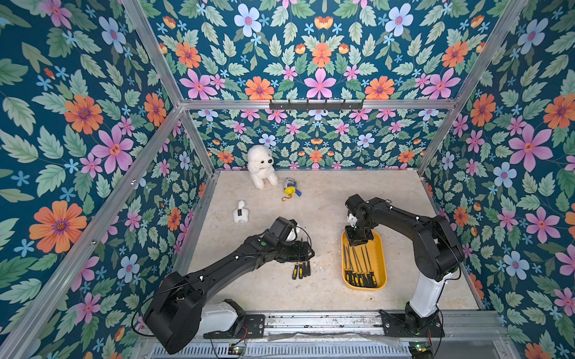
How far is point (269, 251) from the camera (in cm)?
60.5
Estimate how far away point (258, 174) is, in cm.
109.2
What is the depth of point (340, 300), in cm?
81.2
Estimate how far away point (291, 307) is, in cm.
79.6
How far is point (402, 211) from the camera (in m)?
0.617
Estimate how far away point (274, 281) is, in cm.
85.9
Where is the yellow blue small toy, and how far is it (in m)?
(289, 186), 1.096 m
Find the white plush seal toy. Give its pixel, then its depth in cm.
(260, 160), 102.8 cm
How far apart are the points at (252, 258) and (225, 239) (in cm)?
47.0
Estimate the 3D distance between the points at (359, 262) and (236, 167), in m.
0.829
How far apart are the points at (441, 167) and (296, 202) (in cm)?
74.2
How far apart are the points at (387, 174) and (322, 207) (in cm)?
44.1
